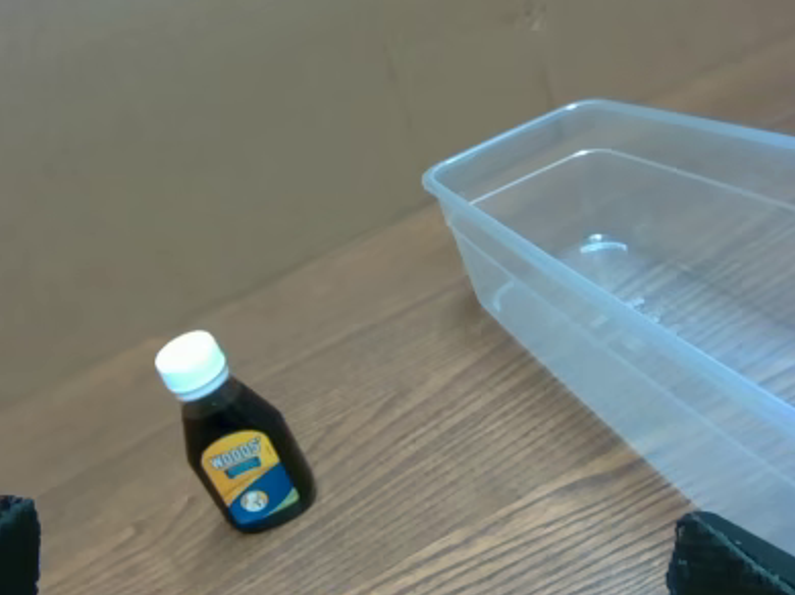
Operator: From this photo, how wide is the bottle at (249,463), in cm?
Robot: 4.7
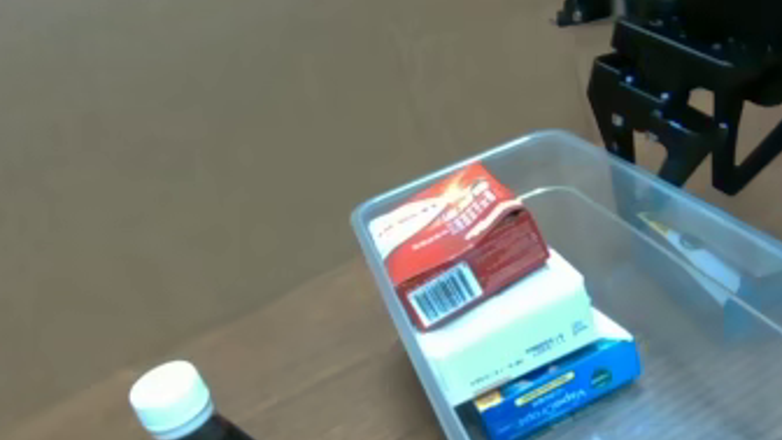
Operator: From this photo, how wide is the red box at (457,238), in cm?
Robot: 6.8
